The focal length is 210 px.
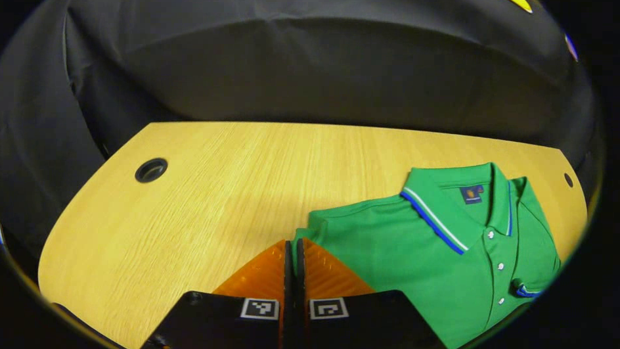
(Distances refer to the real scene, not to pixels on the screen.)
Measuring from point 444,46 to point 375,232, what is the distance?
27.3 cm

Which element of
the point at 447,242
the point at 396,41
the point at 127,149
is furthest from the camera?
the point at 127,149

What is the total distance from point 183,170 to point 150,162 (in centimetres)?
6.9

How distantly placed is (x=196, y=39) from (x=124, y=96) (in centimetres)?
23.9

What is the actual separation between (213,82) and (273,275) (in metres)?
0.31

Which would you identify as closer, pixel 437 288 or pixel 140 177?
pixel 437 288

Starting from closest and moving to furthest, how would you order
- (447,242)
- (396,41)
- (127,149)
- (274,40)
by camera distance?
(447,242) < (396,41) < (274,40) < (127,149)

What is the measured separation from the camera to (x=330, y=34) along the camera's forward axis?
20.3 centimetres

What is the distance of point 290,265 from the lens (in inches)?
4.41

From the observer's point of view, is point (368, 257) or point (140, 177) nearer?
point (368, 257)

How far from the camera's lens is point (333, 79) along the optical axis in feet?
0.83

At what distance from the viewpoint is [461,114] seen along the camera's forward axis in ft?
0.85

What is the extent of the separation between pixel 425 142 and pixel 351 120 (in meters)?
0.12

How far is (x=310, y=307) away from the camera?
6.7cm

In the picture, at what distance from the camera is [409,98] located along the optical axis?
0.841ft

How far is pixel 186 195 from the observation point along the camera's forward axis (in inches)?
7.57

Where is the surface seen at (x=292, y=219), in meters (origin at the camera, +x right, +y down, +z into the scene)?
(-0.014, 0.044, 0.175)

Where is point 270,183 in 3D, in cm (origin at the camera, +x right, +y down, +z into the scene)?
(-4.0, 1.0, 20.8)

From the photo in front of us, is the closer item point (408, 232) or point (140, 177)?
point (408, 232)

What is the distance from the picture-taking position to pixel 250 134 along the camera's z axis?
28.0 centimetres

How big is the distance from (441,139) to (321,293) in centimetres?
29.3

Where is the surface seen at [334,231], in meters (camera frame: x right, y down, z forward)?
(0.021, 0.054, 0.169)

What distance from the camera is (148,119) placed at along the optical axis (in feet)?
1.09
